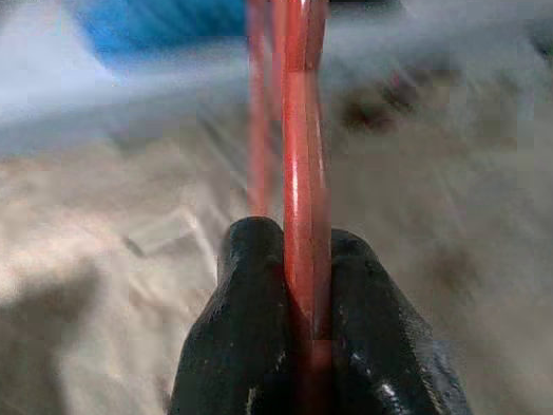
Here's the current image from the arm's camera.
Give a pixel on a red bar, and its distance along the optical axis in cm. (301, 180), 7.4 centimeters
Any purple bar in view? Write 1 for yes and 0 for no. 0
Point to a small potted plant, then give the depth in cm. not in this picture
